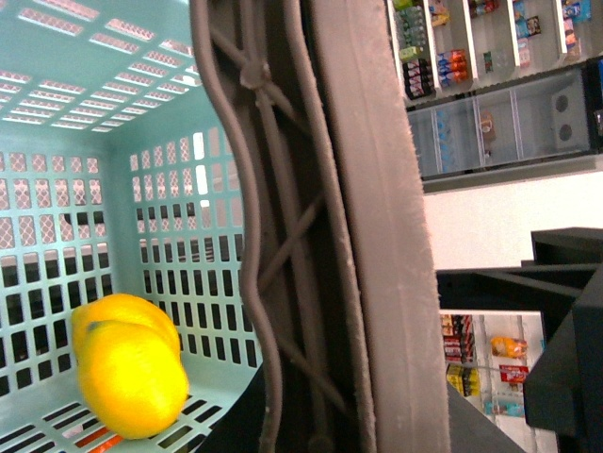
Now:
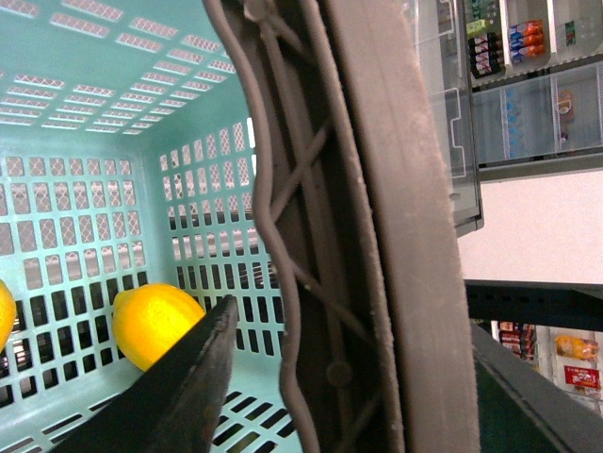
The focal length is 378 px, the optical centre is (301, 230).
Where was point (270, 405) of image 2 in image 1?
hidden
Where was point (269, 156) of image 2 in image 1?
moved
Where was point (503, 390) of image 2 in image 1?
on the gripper
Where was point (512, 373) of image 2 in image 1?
on the gripper
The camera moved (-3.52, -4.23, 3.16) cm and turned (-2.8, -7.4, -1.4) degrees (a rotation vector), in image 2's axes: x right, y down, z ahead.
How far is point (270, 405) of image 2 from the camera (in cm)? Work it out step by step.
Same point in image 1: hidden, so can't triangulate
Depth by eye ~ 27.3 cm
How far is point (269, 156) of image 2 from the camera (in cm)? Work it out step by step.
Same point in image 1: it moved, so can't triangulate
Depth by eye ~ 7.6 cm
